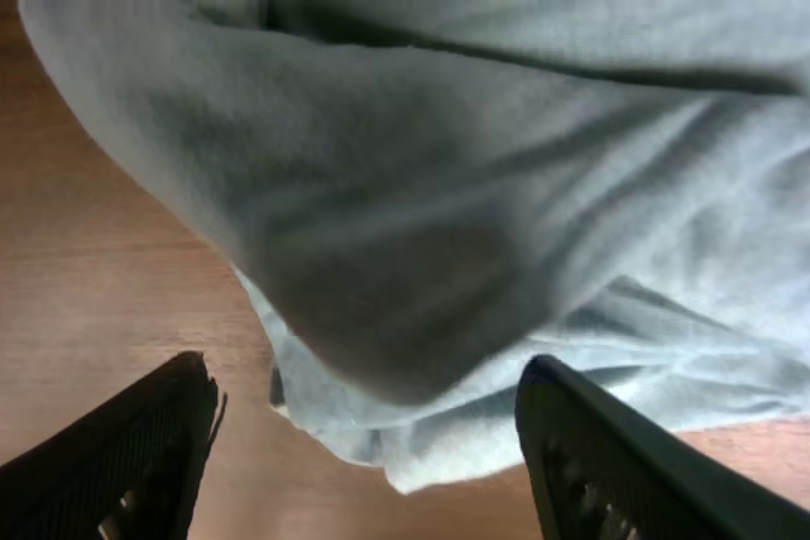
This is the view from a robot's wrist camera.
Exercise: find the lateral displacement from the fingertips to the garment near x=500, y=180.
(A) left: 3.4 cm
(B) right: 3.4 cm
(B) right: 3.4 cm
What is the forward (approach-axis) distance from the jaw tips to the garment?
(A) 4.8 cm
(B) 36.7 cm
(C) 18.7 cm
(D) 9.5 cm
(A) 4.8 cm
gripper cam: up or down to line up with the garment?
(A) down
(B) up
(B) up
